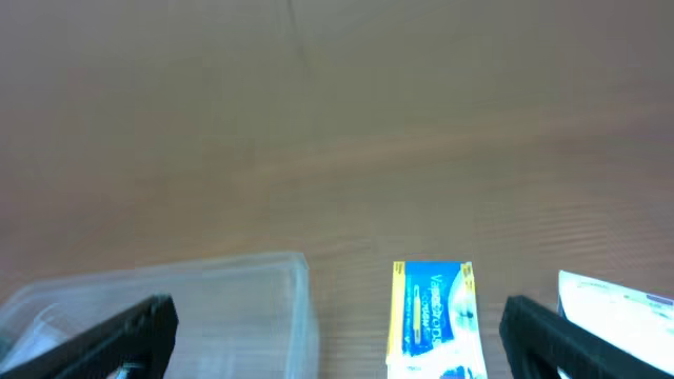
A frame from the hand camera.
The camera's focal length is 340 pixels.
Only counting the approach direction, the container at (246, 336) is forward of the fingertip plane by 20.3 centimetres.
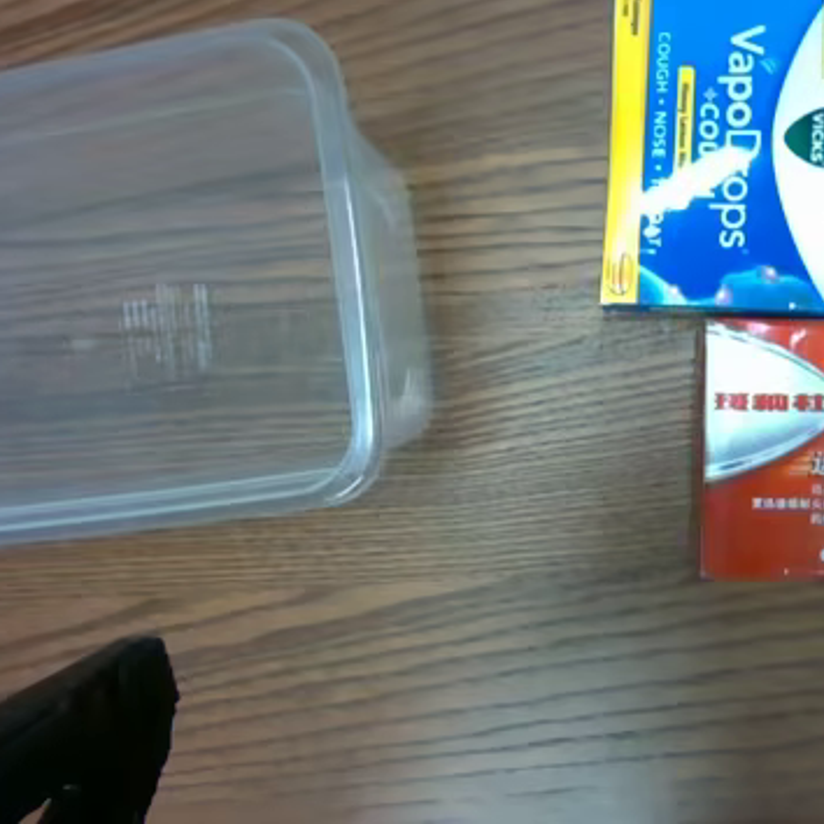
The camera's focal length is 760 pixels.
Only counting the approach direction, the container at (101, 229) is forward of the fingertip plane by 24.8 centimetres.
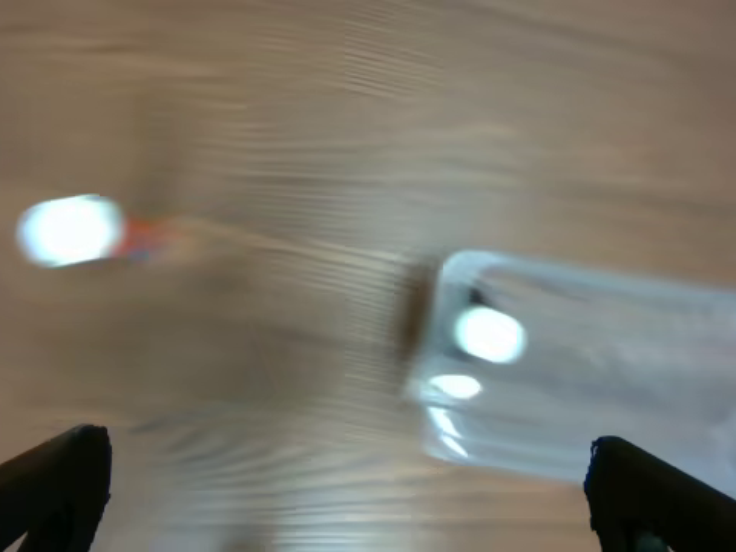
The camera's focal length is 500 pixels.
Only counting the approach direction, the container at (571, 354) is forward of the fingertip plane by 27.2 centimetres.
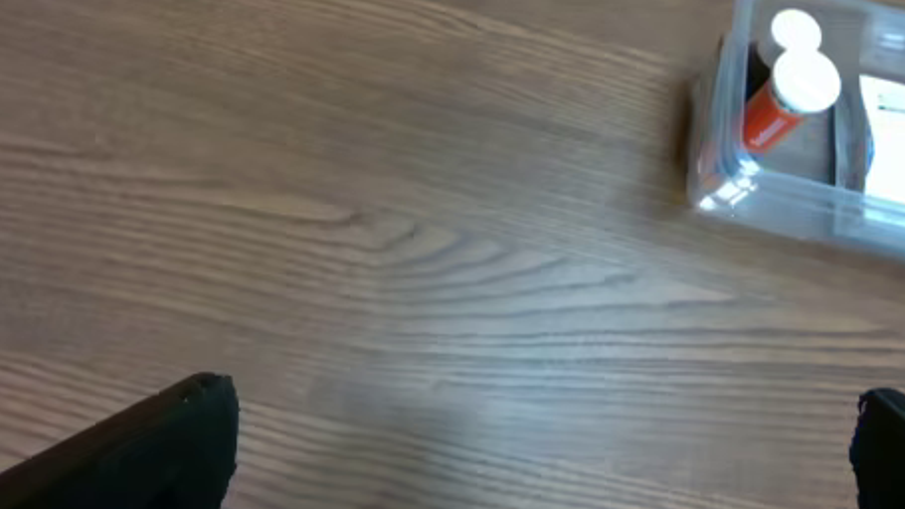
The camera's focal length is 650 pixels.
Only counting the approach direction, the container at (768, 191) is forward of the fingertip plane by 26.1 centimetres.
